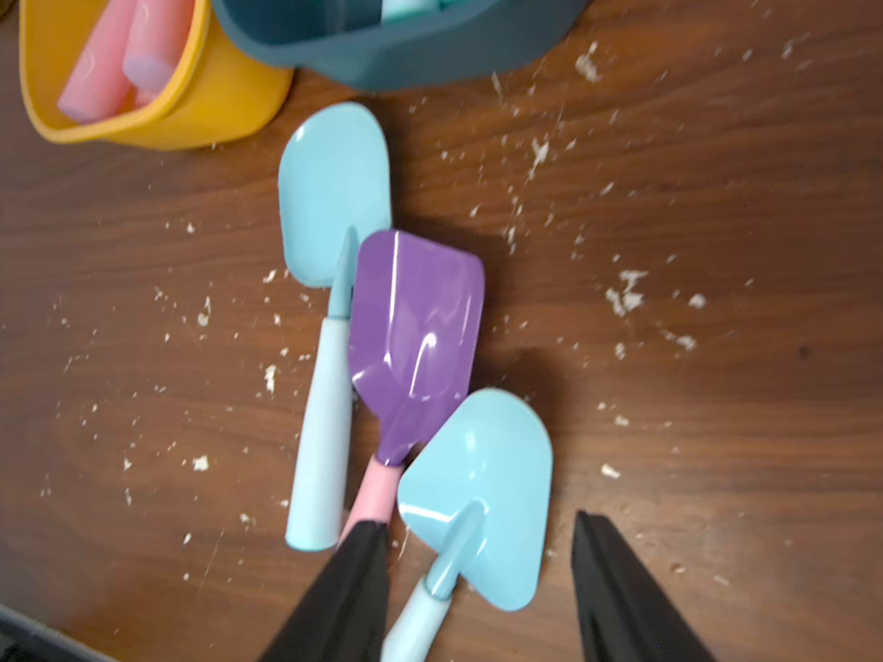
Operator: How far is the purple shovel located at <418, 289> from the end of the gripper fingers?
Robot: 12.9 centimeters.
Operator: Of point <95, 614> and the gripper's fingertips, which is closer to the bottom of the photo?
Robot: Point <95, 614>.
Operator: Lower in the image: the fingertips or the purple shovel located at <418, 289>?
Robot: The fingertips.
